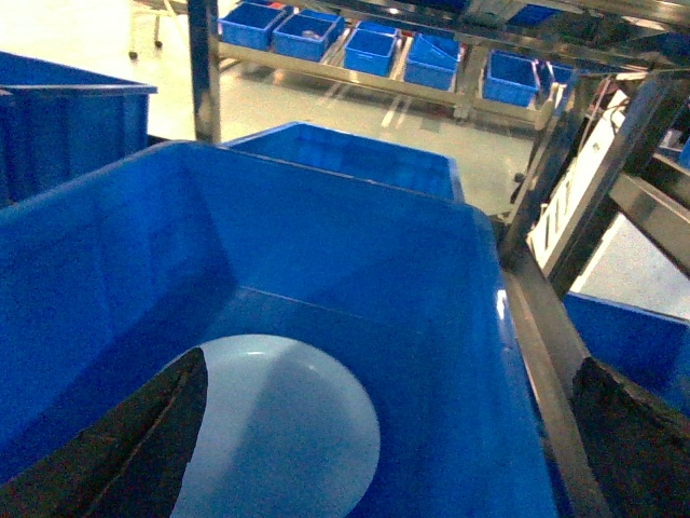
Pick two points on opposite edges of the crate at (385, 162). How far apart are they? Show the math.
True span ≈ 33.8 cm
Opposite edges: (258, 133), (460, 180)
Span in the image = √((460 - 258)² + (180 - 133)²) = 207 px
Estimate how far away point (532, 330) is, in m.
0.649
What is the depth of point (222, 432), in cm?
35.2
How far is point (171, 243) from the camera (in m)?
0.455
